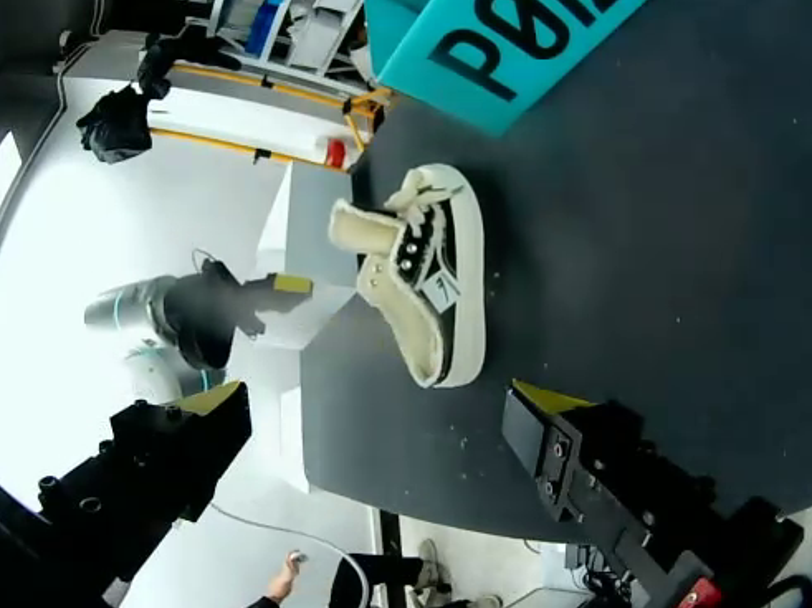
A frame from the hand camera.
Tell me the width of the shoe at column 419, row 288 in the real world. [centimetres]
I'd put it at 12.9 centimetres.
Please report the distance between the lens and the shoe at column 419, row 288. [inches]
It's about 13.1 inches away.
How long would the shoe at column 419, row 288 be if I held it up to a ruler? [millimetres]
around 212 millimetres
